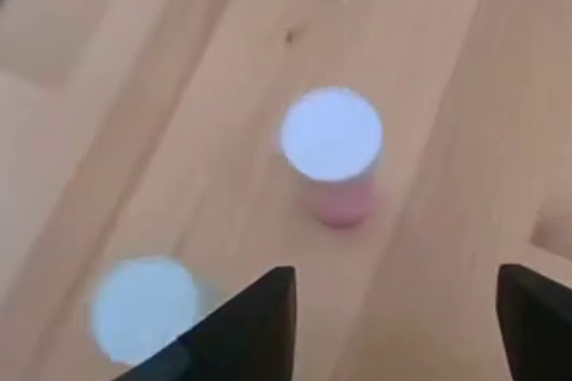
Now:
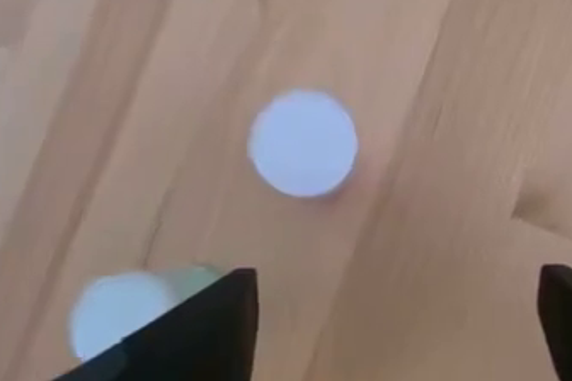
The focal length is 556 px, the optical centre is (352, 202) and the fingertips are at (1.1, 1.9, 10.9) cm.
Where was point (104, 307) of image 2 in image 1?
[130, 297]
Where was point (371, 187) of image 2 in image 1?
[389, 220]
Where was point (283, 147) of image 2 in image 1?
[312, 132]
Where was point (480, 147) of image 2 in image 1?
[494, 178]
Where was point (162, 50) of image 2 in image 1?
[195, 89]
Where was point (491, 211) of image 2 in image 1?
[508, 236]
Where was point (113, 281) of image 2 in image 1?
[137, 262]
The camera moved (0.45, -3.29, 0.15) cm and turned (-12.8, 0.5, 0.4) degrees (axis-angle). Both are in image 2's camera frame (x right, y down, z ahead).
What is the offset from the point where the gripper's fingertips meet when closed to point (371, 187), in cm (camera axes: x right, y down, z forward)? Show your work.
In image 1: (389, 220)
Lens distortion: small
Without the rotation = (389, 220) rotated by (12.8, -0.5, -0.4) degrees = (384, 94)
Shift in y = 94 - 187 = -93 px
Pixels from centre = 94 - 202 = -108 px
Depth = (focal length * move down - pixels from centre * move ahead) / shift = (556 * (-3.29) - (-108) * 0.15) / (-93) = (-1829.24 - (-16.2)) / (-93) = -1813.04 / (-93) = 19.5 cm
Right of the camera = (x - centre x) * depth / focal length = (371 - 352) * 19.5 / 556 = 0.7 cm
Down from the camera = (y - centre y) * depth / focal length = (187 - 202) * 19.5 / 556 = -0.5 cm
From the fingertips = (right, down, depth) - fingertips = (0.7, -0.5, 19.5) - (1.1, 1.9, 10.9) = (-0.4, -2.4, 8.6) cm
Is that point where the fingertips would close? no
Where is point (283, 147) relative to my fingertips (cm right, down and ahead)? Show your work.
In image 1: (312, 132)
Lens distortion: small
Without the rotation = (312, 132) rotated by (12.8, -0.5, -0.4) degrees = (304, 0)
Shift in y = 0 - 147 = -147 px
Pixels from centre = 0 - 202 = -202 px
Depth = (focal length * move down - pixels from centre * move ahead) / shift = (556 * (-3.29) - (-202) * 0.15) / (-147) = (-1829.24 - (-30.3)) / (-147) = -1798.94 / (-147) = 12.2 cm
Right of the camera = (x - centre x) * depth / focal length = (283 - 352) * 12.2 / 556 = -1.5 cm
Down from the camera = (y - centre y) * depth / focal length = (147 - 202) * 12.2 / 556 = -1.2 cm
From the fingertips = (right, down, depth) - fingertips = (-1.5, -1.2, 12.2) - (1.1, 1.9, 10.9) = (-2.6, -3.1, 1.3) cm
Is that point where the fingertips would close? no
